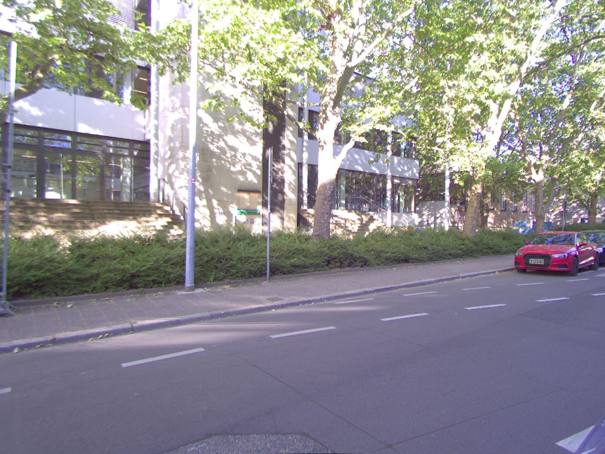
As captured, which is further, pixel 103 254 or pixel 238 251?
pixel 238 251

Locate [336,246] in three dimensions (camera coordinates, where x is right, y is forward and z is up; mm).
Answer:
(1041, 11232, -561)

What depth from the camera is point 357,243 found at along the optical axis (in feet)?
44.4

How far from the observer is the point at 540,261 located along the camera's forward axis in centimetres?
1190

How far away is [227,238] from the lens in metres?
10.2

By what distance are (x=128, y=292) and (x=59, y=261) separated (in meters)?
1.32

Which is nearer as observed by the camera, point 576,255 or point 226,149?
point 576,255

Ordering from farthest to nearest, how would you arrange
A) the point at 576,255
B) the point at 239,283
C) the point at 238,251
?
the point at 576,255, the point at 238,251, the point at 239,283

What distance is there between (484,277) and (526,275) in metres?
1.47

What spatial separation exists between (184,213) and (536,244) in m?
12.7

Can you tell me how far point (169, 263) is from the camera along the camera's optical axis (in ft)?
27.4

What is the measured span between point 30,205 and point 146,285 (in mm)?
8337

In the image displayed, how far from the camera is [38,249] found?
757 cm

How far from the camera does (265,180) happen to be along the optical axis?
61.6 feet

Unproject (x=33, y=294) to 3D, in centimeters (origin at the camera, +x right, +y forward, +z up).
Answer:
(-468, 678, -112)

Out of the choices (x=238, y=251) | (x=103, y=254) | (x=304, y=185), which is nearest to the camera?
(x=103, y=254)

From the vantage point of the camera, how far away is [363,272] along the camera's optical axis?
11.0m

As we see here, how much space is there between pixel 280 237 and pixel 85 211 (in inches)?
301

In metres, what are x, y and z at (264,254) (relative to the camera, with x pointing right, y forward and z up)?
(-0.96, 9.70, -0.67)

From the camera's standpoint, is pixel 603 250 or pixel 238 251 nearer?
pixel 238 251

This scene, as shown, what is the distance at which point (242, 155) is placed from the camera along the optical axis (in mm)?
17966

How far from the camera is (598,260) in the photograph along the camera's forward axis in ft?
42.9

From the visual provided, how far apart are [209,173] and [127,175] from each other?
616cm
